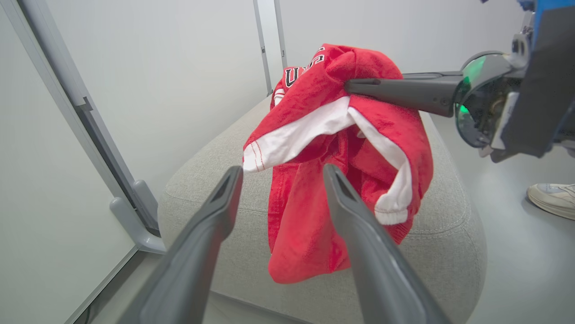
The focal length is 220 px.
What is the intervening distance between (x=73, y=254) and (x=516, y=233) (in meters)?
1.11

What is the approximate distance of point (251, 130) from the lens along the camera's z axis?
0.53 meters

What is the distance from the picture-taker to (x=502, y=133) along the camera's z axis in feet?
0.36

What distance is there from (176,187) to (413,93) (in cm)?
41.1

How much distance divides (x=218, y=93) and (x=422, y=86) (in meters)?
0.97

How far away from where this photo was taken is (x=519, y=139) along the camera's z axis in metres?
0.11

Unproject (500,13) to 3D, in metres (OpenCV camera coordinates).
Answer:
(0.882, -0.586, 0.854)

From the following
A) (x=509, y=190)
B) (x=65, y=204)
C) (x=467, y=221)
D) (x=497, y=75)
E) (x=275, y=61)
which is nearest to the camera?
(x=497, y=75)

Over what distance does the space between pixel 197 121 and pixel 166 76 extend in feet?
0.67

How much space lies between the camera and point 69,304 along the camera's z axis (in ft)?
1.55

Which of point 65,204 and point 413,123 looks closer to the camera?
point 413,123

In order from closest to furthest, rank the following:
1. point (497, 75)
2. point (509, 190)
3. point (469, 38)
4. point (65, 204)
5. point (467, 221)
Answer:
point (497, 75) < point (467, 221) < point (65, 204) < point (509, 190) < point (469, 38)

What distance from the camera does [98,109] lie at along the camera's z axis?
0.54 meters

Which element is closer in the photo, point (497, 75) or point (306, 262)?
point (497, 75)

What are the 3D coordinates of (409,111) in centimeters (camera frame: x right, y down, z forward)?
(9.1, -3.2, 16.3)

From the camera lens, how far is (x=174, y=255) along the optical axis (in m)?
0.06

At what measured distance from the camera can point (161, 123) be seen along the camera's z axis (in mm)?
716

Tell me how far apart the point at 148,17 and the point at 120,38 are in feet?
0.41

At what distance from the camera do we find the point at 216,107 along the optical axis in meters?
0.98

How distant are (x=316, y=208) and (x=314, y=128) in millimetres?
69

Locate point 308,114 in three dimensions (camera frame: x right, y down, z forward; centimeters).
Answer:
(1.8, -3.4, 18.3)

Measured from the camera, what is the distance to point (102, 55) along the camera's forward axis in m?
0.54

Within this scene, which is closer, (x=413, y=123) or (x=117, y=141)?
(x=413, y=123)
